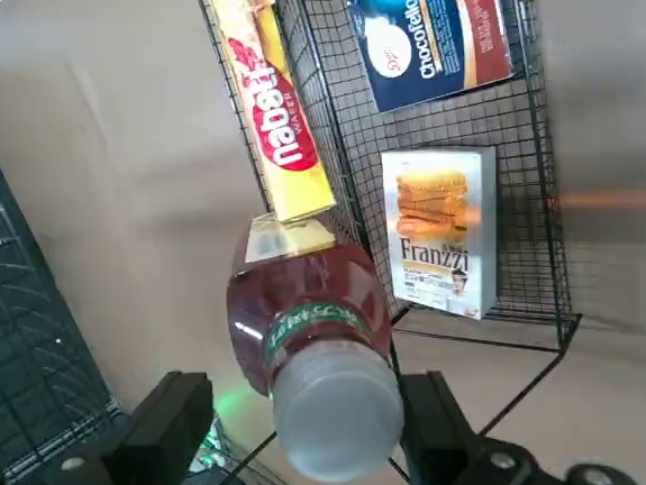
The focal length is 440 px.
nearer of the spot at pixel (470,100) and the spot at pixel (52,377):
the spot at pixel (470,100)
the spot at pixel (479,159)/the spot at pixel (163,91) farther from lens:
the spot at pixel (163,91)
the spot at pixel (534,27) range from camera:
0.333 m
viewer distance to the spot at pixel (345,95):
0.447 m
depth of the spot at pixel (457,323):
0.485 m
